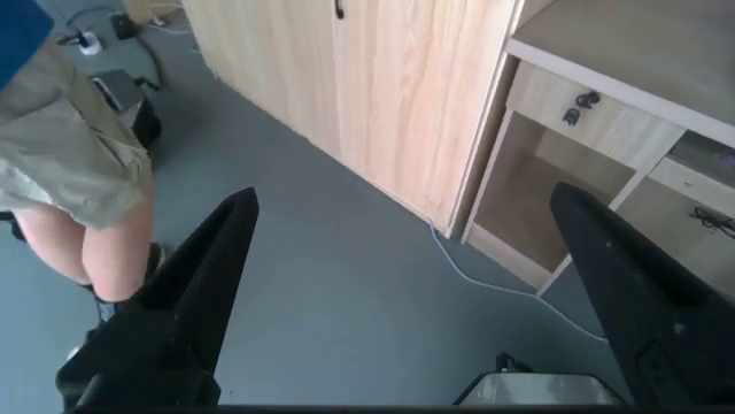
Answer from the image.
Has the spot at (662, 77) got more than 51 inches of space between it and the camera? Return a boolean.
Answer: false
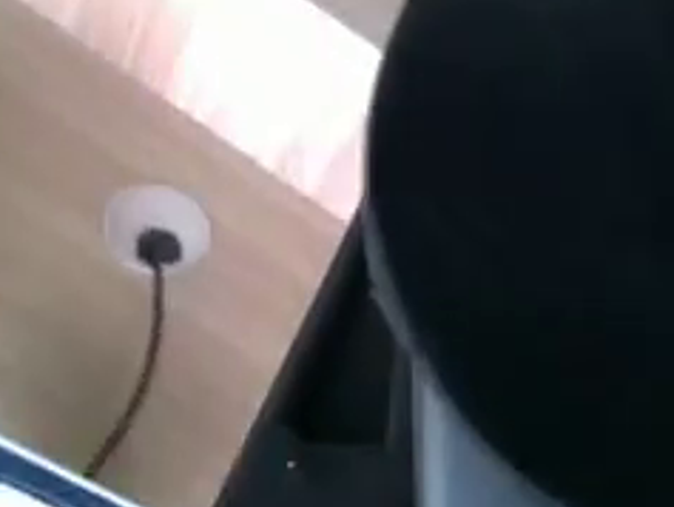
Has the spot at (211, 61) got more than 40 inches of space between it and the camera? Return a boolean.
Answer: false
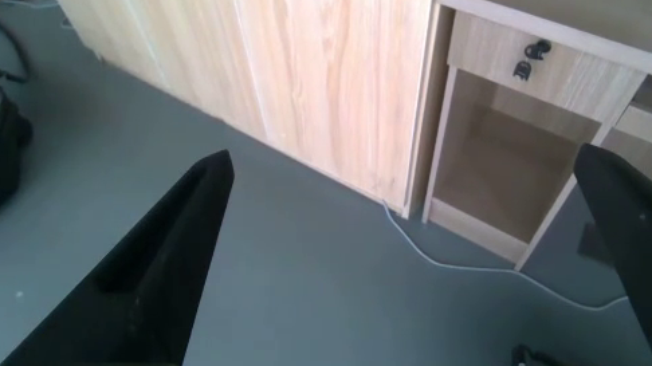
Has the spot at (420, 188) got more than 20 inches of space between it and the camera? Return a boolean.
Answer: true
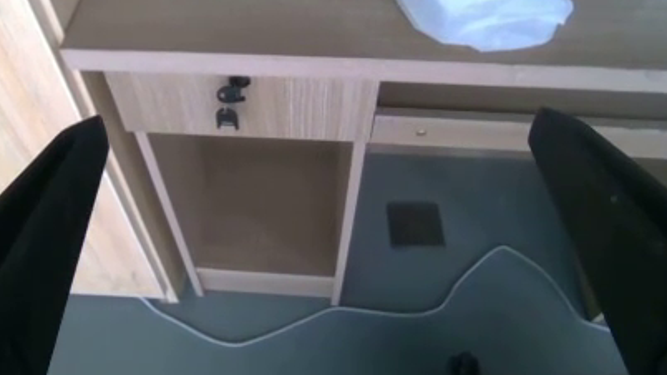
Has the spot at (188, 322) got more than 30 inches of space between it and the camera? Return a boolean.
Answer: true
